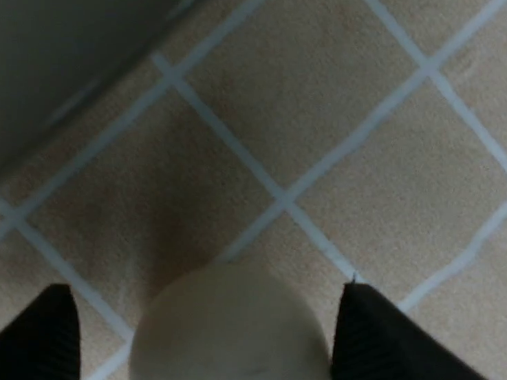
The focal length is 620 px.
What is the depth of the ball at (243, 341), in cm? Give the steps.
Actual span ≈ 3.8 cm
Edges: (133, 341), (326, 341)
Span in pixels = 326 - 133 = 193 px
Distance = focal length · actual span / span in pixels = 620 · 3.8 / 193 = 12.2 cm
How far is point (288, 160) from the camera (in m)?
0.143
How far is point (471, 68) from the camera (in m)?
0.148
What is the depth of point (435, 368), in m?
0.086
